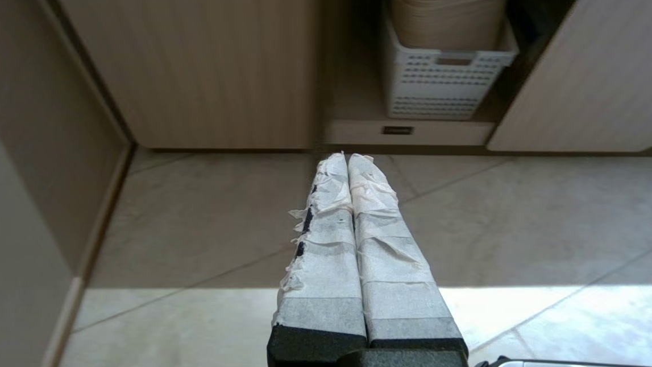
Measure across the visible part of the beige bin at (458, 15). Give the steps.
True span: about 22.5 cm
Edge pixels: (391, 15), (503, 15)
Span in the image = 503 - 391 = 112 px
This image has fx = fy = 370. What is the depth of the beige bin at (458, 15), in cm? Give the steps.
Depth = focal length * true span / span in the image = 370 * 22.5 / 112 = 74.3 cm
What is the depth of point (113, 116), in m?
0.839
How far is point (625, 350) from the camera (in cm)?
69.9
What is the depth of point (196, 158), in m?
0.932
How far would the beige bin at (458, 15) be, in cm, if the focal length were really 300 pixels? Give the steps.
Depth = focal length * true span / span in the image = 300 * 22.5 / 112 = 60.3 cm
